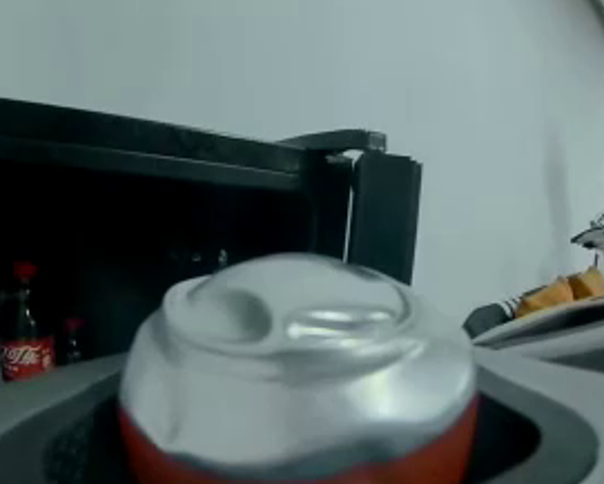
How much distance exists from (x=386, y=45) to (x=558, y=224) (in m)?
1.402

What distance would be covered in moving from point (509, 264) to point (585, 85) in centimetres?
153.0

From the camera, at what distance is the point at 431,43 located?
0.826m

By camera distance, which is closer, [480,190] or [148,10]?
[148,10]

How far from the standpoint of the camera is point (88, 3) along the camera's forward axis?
15.82 inches

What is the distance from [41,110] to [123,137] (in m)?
0.049

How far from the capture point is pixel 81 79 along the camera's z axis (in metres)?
0.428

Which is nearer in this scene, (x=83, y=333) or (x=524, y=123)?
(x=83, y=333)

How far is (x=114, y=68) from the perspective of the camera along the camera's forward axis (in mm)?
452

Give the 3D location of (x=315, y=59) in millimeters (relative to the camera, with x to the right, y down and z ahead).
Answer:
(29, -385, 643)

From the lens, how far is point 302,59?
0.628 meters

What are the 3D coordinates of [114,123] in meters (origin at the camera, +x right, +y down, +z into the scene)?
(-0.108, -0.065, 0.170)

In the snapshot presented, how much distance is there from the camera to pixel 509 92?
1.088 metres

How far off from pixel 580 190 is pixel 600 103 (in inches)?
35.67

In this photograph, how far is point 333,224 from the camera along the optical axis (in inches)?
9.59

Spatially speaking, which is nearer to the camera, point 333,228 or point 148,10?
point 333,228

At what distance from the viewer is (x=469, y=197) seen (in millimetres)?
1000

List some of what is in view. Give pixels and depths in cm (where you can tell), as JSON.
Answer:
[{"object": "red drink can", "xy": [293, 480]}, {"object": "dark fridge", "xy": [32, 273], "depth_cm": 30.9}]
